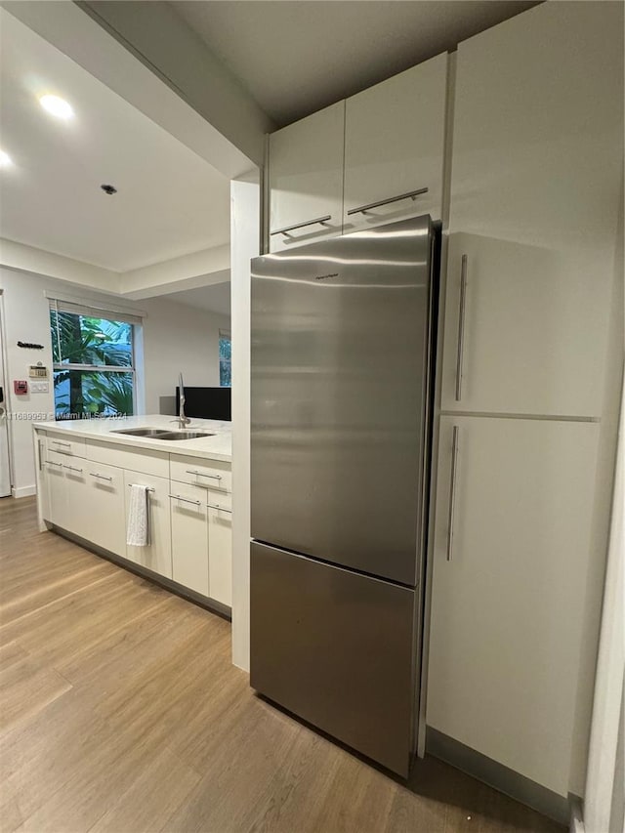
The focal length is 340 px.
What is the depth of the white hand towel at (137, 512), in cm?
208.4
